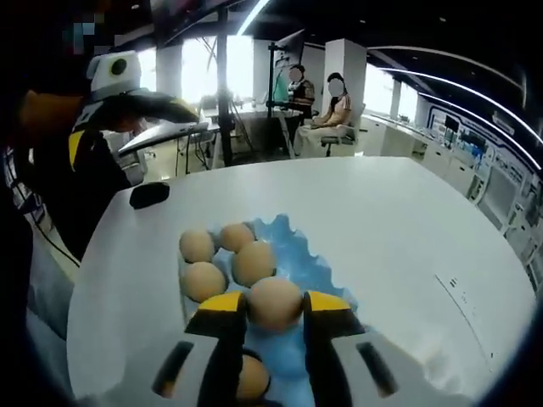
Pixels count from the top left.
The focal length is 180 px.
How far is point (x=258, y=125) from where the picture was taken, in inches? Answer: 76.6
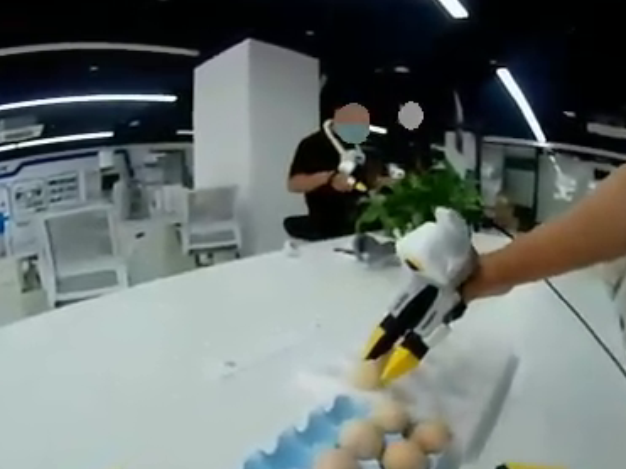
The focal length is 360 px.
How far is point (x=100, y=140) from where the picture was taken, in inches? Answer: 219.1
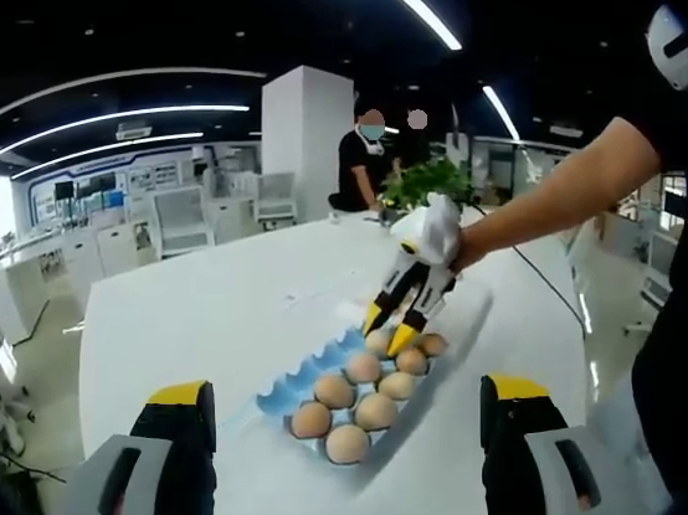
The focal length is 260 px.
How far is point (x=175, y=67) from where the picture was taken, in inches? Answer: 94.4
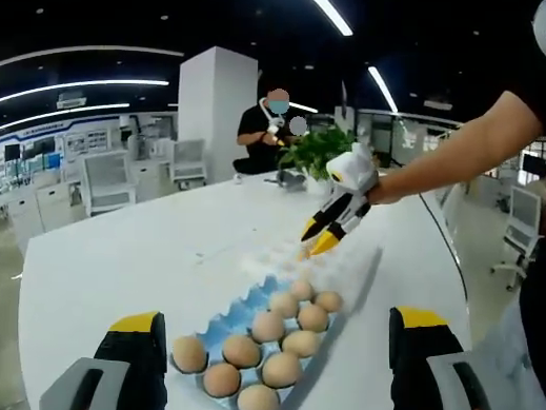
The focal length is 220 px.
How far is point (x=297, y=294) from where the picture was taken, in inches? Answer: 12.5
